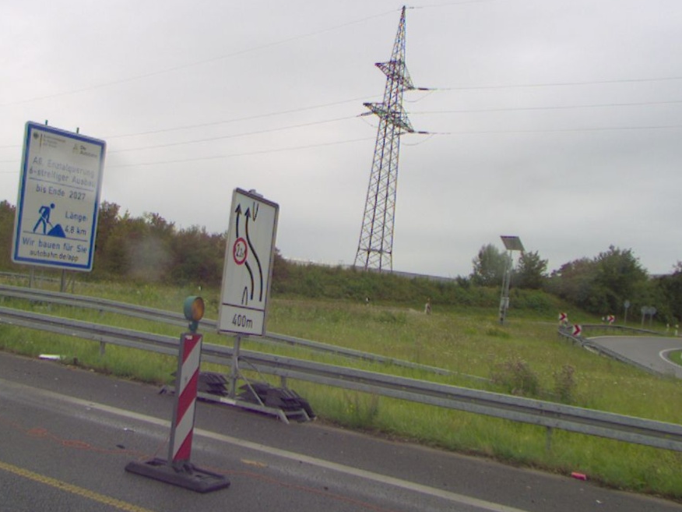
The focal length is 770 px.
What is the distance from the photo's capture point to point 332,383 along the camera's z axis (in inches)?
460

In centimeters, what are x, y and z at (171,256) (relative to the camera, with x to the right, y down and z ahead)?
(-1457, 1, 6471)

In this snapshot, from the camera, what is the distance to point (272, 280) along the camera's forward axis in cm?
1173

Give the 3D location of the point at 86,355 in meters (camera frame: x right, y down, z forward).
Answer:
(-4.79, 1.80, 13.93)

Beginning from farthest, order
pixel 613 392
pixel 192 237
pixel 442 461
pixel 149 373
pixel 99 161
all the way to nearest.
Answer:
1. pixel 192 237
2. pixel 99 161
3. pixel 613 392
4. pixel 149 373
5. pixel 442 461

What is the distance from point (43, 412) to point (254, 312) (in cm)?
388

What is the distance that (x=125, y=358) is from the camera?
14112 millimetres

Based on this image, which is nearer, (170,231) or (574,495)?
(574,495)

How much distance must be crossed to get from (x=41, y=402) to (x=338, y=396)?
5.63m

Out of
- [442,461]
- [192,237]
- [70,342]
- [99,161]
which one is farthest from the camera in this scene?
[192,237]

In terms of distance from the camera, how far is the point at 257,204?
11349mm

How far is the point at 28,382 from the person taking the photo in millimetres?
10344

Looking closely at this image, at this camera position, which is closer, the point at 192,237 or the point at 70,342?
the point at 70,342

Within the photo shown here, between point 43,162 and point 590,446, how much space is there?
711 inches

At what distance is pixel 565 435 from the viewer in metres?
12.7

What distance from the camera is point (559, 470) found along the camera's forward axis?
9654 millimetres

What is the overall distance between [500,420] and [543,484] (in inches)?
170

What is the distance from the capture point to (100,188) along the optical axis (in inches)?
968

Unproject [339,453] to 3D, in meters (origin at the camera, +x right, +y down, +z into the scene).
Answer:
(-0.02, 2.12, 8.54)

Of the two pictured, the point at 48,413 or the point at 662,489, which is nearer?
the point at 48,413

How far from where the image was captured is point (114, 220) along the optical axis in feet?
213

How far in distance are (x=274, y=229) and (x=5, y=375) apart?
454 centimetres

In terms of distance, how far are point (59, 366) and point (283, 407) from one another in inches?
187
